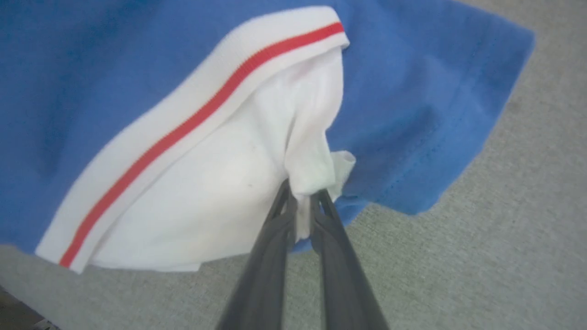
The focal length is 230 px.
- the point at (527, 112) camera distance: 10.7 centimetres
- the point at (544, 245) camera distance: 10.6 centimetres
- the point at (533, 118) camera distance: 10.7 centimetres
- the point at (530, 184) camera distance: 10.7 centimetres
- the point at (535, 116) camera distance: 10.8 centimetres
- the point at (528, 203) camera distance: 10.6 centimetres
